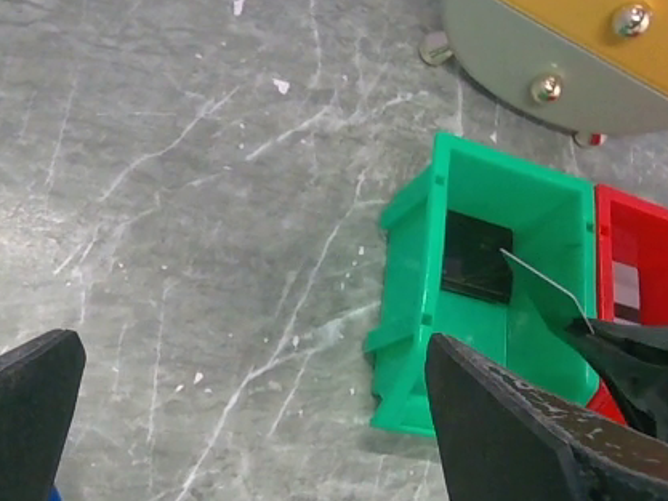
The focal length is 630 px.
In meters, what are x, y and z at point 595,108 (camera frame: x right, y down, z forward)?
(0.196, -0.107, 0.495)

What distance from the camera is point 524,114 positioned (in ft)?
1.794

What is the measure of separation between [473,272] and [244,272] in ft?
0.553

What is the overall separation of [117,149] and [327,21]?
204mm

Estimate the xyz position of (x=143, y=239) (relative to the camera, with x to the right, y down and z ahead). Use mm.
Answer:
(-121, -7, 389)

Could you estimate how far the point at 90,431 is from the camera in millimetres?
340

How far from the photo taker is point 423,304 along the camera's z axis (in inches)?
14.02

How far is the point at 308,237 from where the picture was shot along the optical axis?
0.433 meters

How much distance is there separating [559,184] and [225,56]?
24.9cm

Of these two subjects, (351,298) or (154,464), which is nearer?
(154,464)

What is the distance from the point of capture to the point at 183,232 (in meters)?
0.400

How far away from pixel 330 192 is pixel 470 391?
1.089 feet

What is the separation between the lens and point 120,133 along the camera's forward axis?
0.406m

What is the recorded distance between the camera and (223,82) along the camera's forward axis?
44.8 cm

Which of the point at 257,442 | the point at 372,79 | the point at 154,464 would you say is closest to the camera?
the point at 154,464

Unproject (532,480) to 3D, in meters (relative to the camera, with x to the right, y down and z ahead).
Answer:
(0.031, 0.036, 0.098)

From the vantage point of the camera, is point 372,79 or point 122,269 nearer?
point 122,269

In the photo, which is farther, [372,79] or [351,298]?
[372,79]

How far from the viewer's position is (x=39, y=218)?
0.368 meters

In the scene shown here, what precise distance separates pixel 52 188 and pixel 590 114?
39.6 centimetres

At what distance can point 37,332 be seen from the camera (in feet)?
1.136

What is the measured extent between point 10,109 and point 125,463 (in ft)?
0.760

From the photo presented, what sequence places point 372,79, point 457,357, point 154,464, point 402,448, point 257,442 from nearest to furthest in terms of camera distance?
point 457,357 → point 154,464 → point 257,442 → point 402,448 → point 372,79
